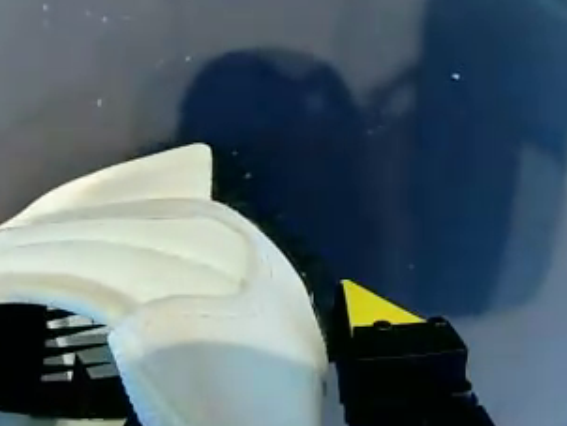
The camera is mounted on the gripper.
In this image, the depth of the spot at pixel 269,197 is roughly 15 cm.
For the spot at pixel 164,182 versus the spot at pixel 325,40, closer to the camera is the spot at pixel 164,182.
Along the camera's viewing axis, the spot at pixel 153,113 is 14 cm out.
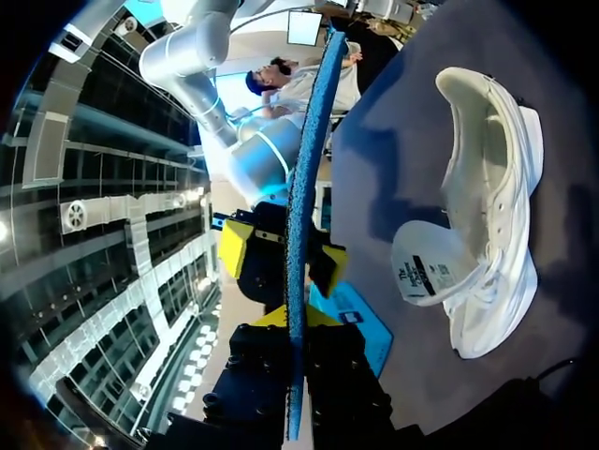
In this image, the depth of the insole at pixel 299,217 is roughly 7 cm.
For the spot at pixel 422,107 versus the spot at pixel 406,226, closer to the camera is the spot at pixel 406,226.
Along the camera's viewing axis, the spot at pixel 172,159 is 488 cm out.
